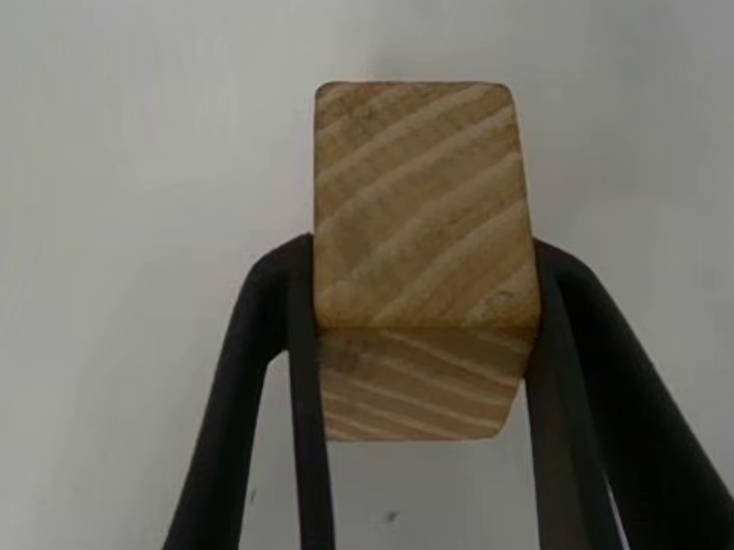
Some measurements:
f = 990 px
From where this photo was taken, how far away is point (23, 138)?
6.5 inches
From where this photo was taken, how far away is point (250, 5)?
6.3 inches
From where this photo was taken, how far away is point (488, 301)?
4.5 inches
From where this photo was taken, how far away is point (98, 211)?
6.6 inches
